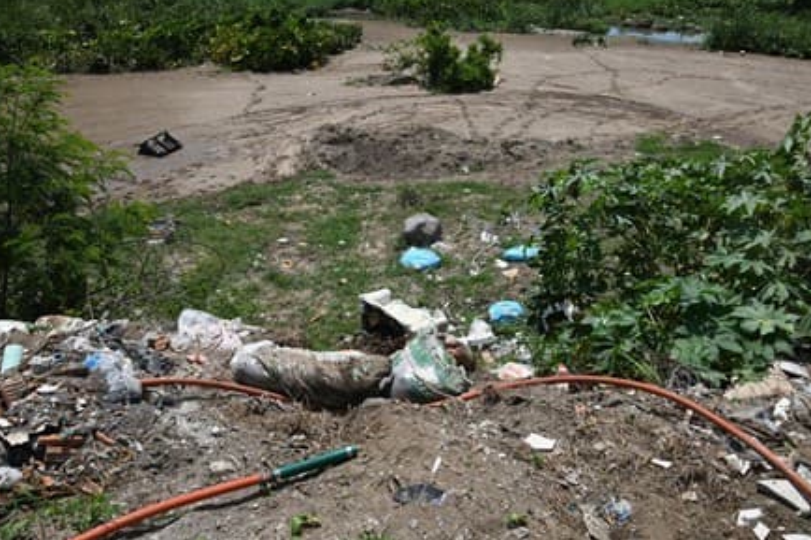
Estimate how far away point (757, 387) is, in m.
3.06
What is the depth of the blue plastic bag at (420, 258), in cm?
596.9
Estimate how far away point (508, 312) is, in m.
5.02
